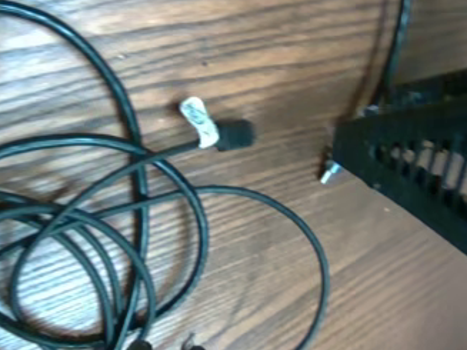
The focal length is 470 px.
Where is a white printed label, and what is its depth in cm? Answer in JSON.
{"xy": [193, 109], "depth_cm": 18.7}
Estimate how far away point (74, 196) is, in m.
0.189
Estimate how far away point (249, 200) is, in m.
0.231
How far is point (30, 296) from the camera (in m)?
0.195
